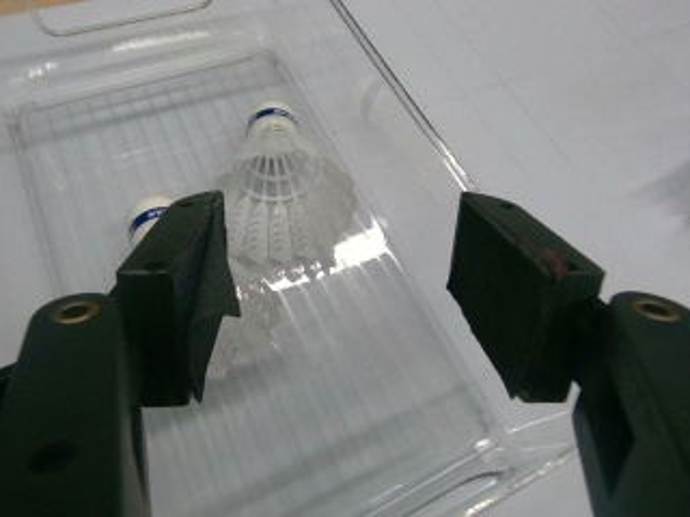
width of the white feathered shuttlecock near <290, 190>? 2.3 inches
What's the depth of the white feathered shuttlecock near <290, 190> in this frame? 8.8 inches
